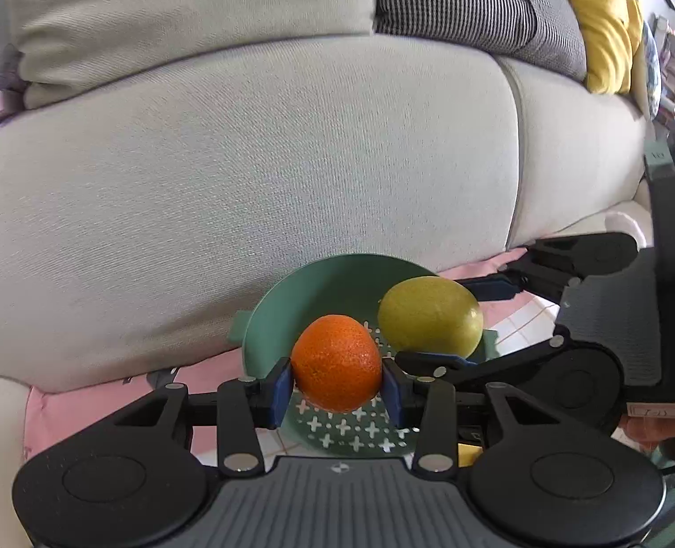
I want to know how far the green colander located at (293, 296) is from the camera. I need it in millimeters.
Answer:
approximately 323 mm
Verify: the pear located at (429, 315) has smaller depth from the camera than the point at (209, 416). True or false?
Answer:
false
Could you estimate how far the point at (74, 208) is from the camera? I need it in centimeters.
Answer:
approximately 24.0 cm
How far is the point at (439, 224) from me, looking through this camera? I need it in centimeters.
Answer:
approximately 42.7 cm
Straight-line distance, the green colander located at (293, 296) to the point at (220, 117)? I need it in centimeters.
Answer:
approximately 18.9 cm
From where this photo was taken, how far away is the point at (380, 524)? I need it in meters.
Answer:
approximately 0.044 m
